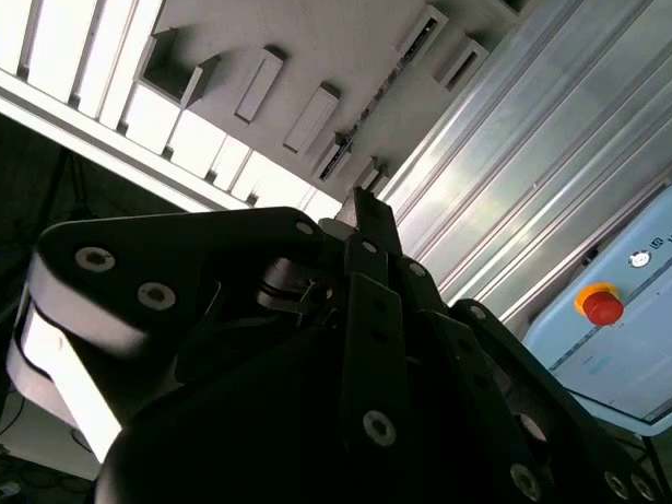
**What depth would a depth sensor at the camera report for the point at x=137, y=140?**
35.6 cm

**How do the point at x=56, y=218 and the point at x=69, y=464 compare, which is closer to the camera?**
the point at x=56, y=218

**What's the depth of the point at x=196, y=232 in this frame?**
9.5 cm

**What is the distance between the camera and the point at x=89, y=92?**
33.7 cm

